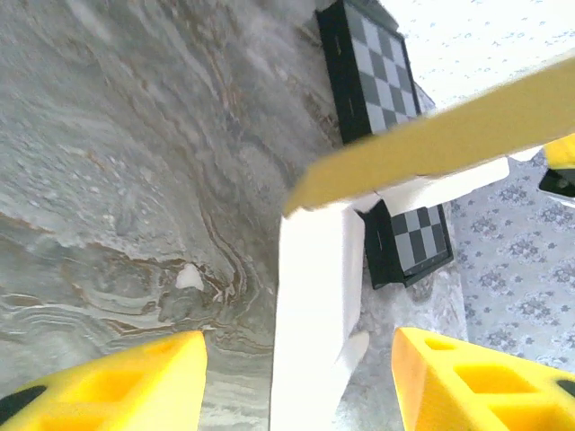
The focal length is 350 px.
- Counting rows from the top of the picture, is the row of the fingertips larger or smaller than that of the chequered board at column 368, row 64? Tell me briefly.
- The row number is larger for the fingertips.
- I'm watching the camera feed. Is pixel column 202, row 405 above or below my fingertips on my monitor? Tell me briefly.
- Pixel column 202, row 405 appears below the fingertips in the picture.
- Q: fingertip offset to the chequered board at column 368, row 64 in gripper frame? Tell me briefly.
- It's 0.089 m to the right, 0.054 m up and 0.407 m forward.
